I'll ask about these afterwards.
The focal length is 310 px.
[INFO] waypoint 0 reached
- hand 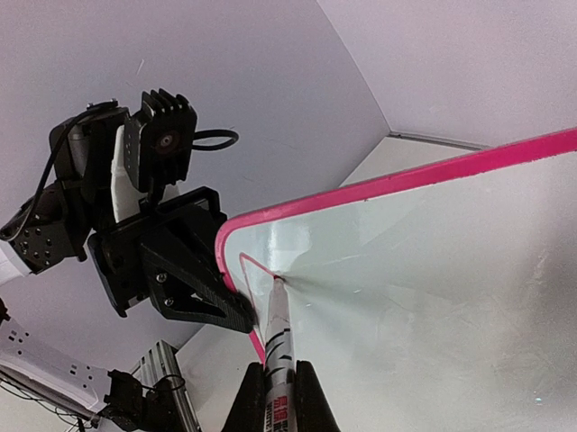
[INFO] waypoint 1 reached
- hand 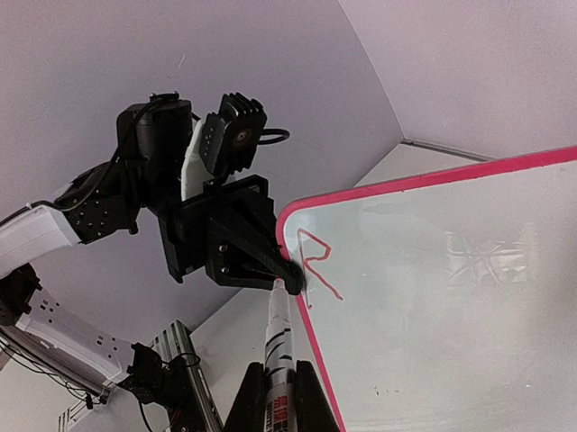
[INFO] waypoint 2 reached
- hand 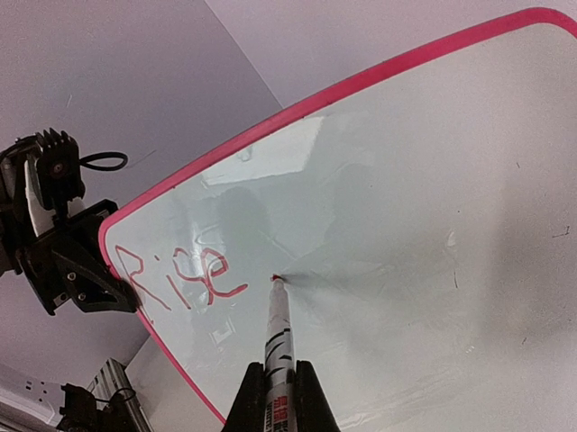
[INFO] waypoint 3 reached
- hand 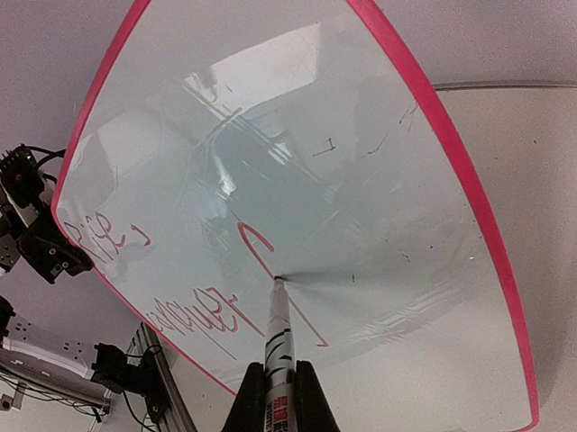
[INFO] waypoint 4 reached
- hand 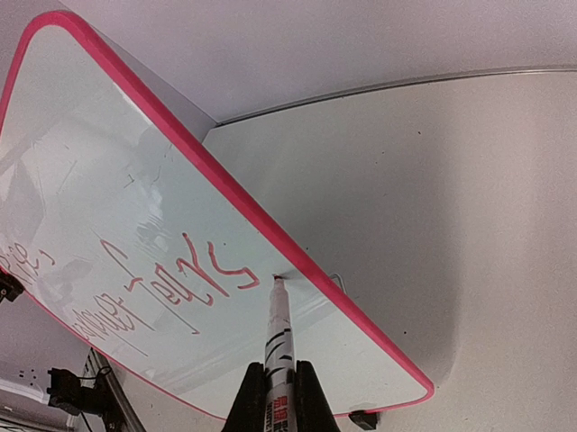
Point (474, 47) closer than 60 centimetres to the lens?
yes

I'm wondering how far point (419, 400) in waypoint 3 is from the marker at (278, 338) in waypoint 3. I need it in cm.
14.1

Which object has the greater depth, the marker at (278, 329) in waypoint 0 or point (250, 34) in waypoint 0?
point (250, 34) in waypoint 0

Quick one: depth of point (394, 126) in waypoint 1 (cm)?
77.0

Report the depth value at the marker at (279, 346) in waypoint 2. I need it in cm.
9.7

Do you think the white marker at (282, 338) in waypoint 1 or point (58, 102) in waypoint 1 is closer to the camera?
white marker at (282, 338) in waypoint 1

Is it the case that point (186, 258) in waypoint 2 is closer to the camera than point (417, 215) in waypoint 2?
no

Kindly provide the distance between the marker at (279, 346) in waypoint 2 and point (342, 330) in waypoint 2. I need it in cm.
5.5

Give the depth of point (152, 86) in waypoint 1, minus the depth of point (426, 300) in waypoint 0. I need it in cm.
40.6

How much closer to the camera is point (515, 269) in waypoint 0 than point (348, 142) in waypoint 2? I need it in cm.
3.3

